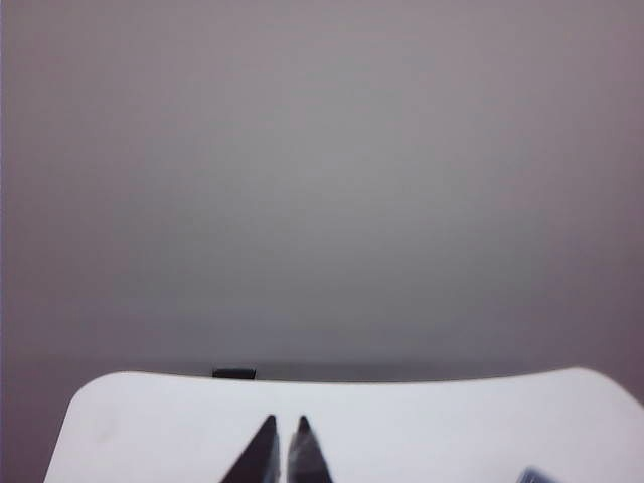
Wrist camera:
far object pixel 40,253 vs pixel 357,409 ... pixel 40,253
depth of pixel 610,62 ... 766 millimetres
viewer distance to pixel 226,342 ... 855 millimetres
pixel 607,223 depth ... 906 millimetres
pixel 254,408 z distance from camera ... 504 millimetres
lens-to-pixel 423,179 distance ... 788 millimetres
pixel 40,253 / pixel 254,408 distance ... 447 millimetres
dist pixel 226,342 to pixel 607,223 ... 774 millimetres
